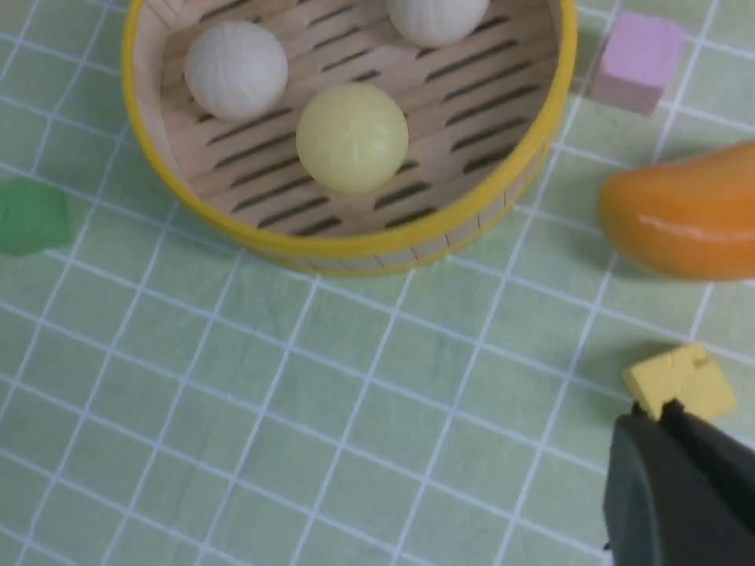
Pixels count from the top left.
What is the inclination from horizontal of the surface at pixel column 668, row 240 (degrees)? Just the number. 41
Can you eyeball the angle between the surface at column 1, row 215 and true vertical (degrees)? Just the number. 88
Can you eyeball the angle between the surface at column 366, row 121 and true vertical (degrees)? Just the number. 73
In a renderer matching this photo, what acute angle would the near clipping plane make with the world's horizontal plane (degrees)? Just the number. 13
